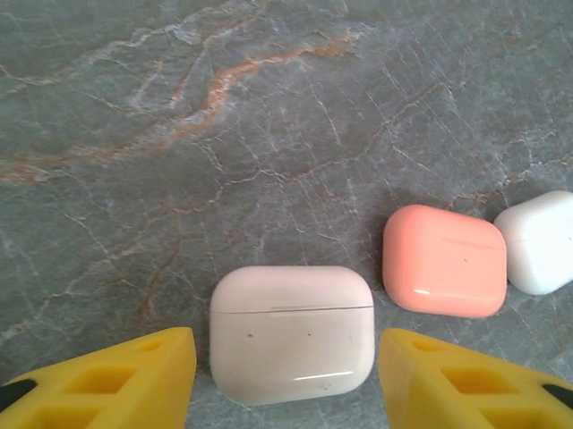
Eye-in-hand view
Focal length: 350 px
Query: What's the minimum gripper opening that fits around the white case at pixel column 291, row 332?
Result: 5.8 centimeters
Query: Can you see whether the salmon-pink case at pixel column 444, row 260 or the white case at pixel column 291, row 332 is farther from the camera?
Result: the salmon-pink case
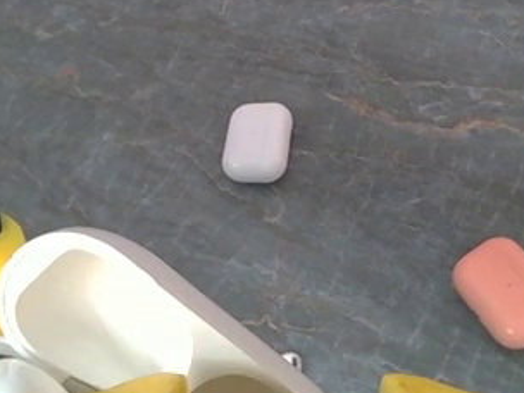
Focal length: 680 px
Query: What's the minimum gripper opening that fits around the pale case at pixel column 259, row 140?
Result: 4.4 centimeters
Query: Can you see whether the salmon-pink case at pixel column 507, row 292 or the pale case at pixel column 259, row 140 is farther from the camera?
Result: the pale case
